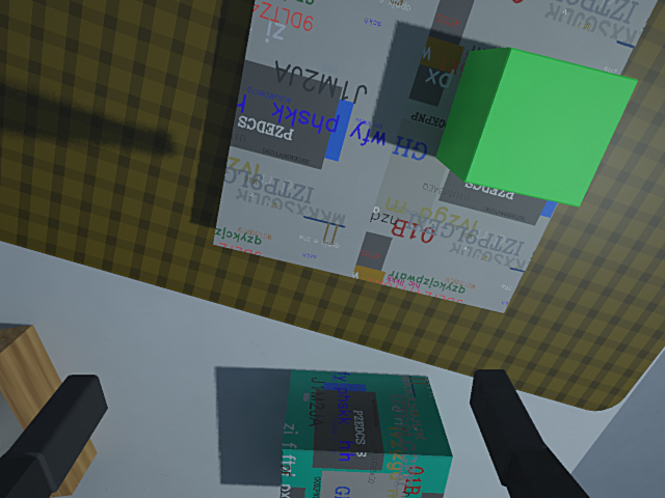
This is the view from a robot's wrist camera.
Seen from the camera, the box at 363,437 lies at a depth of 8.8 inches.
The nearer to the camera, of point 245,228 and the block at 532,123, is the block at 532,123.
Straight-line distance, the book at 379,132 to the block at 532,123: 2.5 inches.
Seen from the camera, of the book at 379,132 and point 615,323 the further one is point 615,323.
